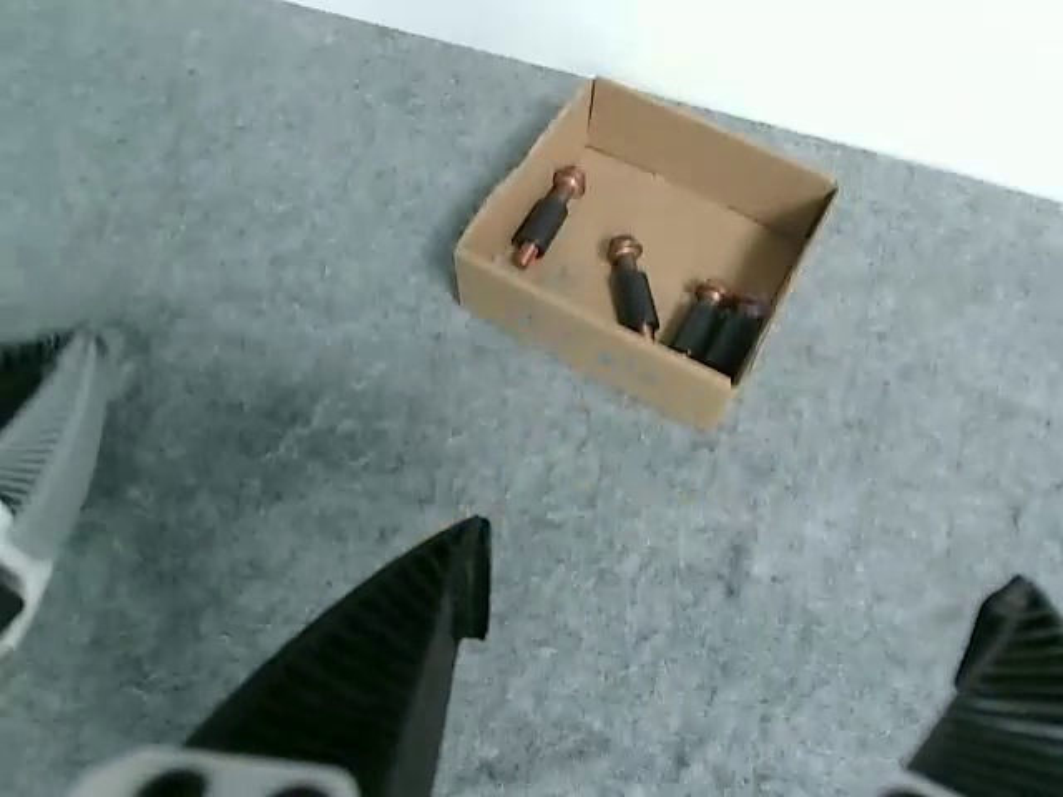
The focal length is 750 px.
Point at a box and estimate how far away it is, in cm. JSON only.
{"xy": [582, 341], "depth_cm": 37.2}
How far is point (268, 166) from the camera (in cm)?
44.7
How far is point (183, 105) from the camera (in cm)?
46.5
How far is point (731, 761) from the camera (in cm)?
31.7
